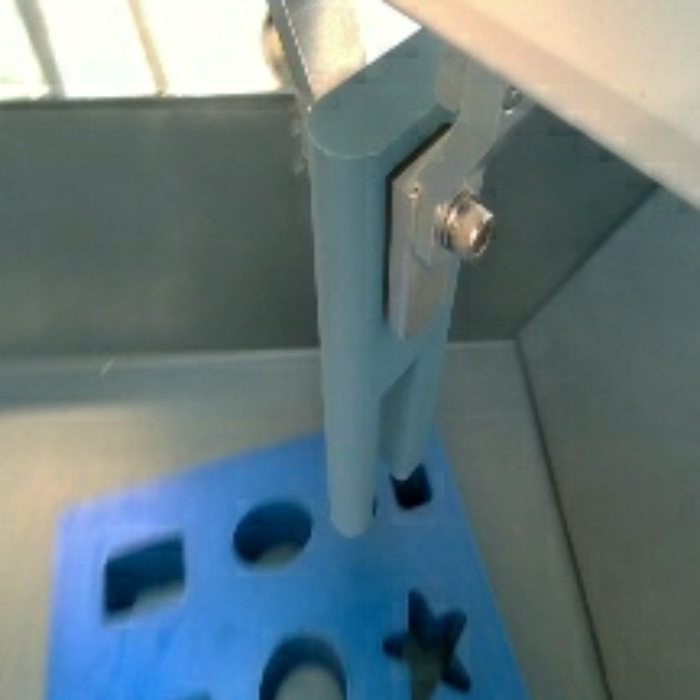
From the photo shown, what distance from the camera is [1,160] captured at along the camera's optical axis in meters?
0.333

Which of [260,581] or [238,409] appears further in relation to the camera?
[238,409]

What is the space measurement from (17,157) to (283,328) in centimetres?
19.8

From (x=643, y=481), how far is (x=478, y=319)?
6.06 inches

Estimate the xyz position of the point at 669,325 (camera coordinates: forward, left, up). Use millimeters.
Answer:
(328, -210, 12)

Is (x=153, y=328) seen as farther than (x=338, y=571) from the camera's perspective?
Yes

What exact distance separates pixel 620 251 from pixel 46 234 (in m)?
0.416

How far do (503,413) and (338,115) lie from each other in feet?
1.015

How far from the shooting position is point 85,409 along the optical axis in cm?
38.4

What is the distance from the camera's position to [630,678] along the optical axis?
0.280 m

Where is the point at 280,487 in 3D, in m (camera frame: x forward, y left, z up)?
(0.299, 0.041, -0.061)

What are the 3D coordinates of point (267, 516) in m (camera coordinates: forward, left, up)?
(0.303, 0.050, -0.076)

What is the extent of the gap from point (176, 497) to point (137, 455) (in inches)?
3.46

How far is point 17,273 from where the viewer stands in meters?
0.371

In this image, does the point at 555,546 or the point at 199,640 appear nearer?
the point at 199,640

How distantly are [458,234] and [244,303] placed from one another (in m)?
0.298

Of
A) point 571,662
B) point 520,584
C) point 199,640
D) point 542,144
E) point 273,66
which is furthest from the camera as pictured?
point 273,66

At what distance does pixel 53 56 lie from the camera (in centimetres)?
34.7

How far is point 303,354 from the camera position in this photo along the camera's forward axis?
0.414 m

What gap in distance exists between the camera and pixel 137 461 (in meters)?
0.363

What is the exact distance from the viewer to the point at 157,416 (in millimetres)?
382

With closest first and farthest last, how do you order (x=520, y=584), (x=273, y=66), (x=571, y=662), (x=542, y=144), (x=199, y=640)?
1. (x=199, y=640)
2. (x=571, y=662)
3. (x=520, y=584)
4. (x=542, y=144)
5. (x=273, y=66)

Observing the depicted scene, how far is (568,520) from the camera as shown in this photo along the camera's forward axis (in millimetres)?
339
